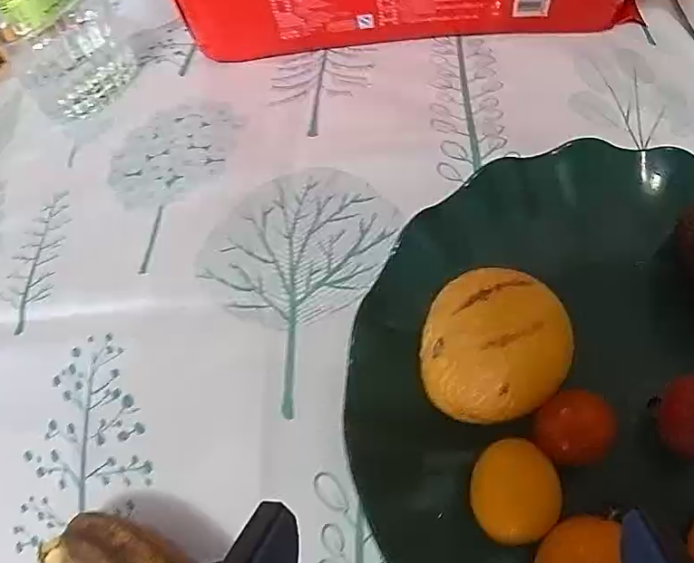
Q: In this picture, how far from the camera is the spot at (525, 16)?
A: 313 mm
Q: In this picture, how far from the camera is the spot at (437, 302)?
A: 190 mm
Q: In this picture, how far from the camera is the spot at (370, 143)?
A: 292 mm
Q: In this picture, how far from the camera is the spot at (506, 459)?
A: 173 mm
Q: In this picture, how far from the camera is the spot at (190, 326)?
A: 254 mm
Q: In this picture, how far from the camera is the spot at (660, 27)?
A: 322 mm
